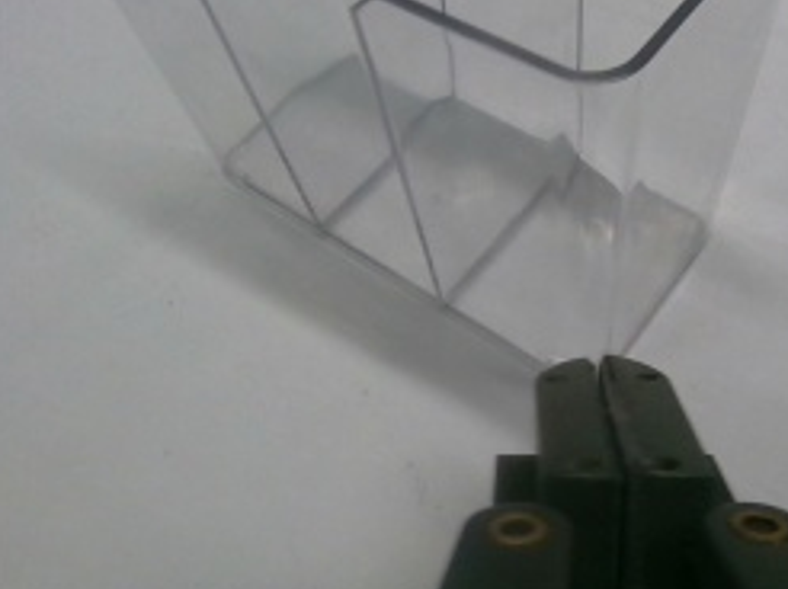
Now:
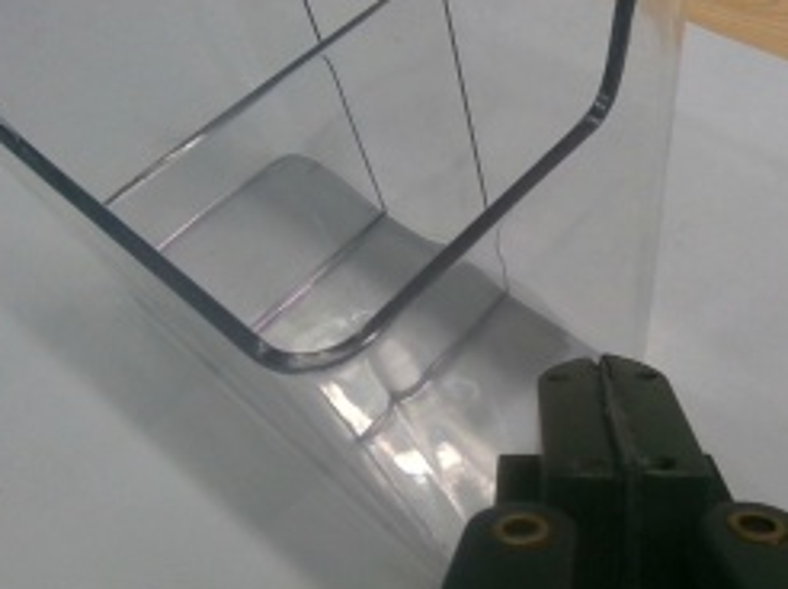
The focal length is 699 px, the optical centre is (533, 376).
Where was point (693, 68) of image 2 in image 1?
out of view
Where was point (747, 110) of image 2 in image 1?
out of view
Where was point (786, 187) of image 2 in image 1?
out of view
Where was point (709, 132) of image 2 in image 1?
out of view
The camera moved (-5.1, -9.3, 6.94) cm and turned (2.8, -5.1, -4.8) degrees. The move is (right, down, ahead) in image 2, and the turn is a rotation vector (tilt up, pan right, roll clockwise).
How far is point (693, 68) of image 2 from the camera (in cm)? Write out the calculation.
Match in image 1: out of view, so can't triangulate
Depth by eye ≈ 20.7 cm
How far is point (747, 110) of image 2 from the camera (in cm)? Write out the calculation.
Match in image 1: out of view, so can't triangulate
Depth by eye ≈ 19.6 cm
